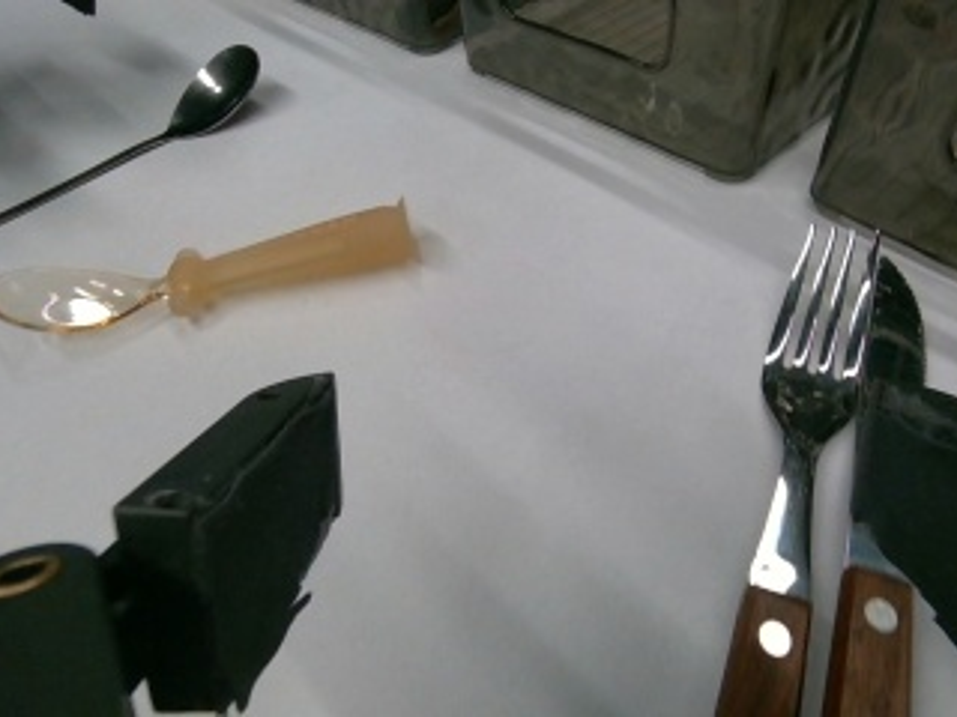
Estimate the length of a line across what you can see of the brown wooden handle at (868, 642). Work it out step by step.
Physical size ≈ 1.3 cm
Opposite edges: (835, 642), (910, 642)
Apparent size = 910 - 835 = 75 px
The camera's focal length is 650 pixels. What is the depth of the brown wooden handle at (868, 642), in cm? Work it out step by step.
Depth = focal length * physical size / apparent size = 650 * 1.3 / 75 = 11.3 cm
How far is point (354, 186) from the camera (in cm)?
24.6
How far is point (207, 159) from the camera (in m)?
0.267
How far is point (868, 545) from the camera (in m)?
0.137
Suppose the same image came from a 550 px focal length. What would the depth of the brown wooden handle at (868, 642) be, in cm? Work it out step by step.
Depth = focal length * physical size / apparent size = 550 * 1.3 / 75 = 9.5 cm
